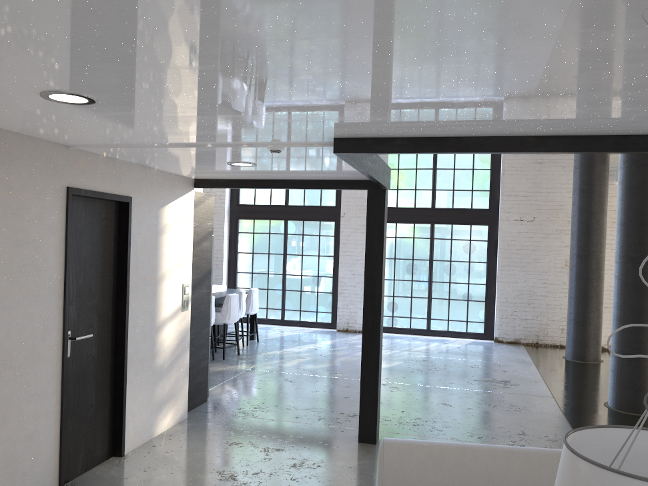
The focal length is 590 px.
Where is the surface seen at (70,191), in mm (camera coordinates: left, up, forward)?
(1658, 338, 3865)

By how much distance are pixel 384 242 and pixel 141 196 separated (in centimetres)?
204

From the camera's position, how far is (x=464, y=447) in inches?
108

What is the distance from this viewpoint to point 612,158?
10612mm

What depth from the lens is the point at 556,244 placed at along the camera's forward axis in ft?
35.5

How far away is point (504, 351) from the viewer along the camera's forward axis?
1009cm

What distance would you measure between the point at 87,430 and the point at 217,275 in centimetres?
822

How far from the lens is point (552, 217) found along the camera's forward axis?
10.8 m

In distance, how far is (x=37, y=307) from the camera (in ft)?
11.8

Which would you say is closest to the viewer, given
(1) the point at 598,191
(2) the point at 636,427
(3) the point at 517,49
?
(2) the point at 636,427

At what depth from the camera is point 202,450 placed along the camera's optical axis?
15.6 feet

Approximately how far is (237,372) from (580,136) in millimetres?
5765

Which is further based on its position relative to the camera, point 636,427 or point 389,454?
point 389,454

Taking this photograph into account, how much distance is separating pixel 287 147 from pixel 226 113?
82cm

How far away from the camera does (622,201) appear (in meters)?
6.56

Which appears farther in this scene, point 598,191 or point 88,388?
point 598,191

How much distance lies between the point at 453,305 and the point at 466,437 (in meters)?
6.35

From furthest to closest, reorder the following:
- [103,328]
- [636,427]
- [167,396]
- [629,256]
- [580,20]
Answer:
[629,256], [167,396], [103,328], [580,20], [636,427]

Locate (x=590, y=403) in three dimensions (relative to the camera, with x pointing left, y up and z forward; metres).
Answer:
(-3.04, -1.83, 6.74)

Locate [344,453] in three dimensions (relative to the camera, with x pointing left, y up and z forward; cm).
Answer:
(-16, -172, 480)

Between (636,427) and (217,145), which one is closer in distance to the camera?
(636,427)

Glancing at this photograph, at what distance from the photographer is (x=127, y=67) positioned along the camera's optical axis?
6.73 feet

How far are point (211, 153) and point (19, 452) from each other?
2.19m
